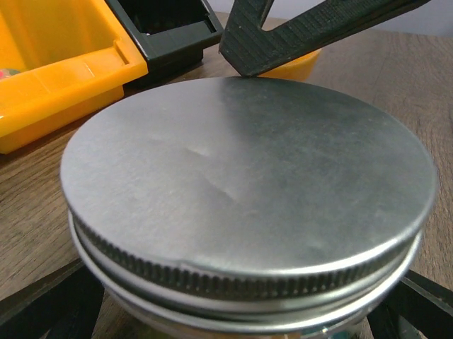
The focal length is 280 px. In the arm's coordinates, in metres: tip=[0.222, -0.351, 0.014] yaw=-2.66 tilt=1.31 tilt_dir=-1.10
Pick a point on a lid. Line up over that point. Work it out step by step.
Lid: pixel (241, 176)
Spot straight below the gripper: (231, 272)
Offset right in the image ≈ 0.000 m
Offset up in the image ≈ -0.007 m, after correcting for the viewing angle (in raw pixels, the point is above the landing spot)
Image right, in the arm's axes = (cos(yaw), sin(yaw)) = (cos(-2.66), sin(-2.66)) = (-0.886, -0.463)
Image up, in the arm's axes = (-sin(yaw), cos(yaw)) = (0.463, -0.886)
Move = offset right × image right + offset up × image up = 0.000 × (-0.886, -0.463) + (-0.007) × (0.463, -0.886) = (-0.003, 0.006) m
New position = tip + move = (0.222, -0.351) + (-0.003, 0.006) = (0.219, -0.345) m
Length of the move = √((-0.003)² + 0.006²) = 0.007 m
Already lined up (within 0.02 m)? 0.007 < 0.02, so yes
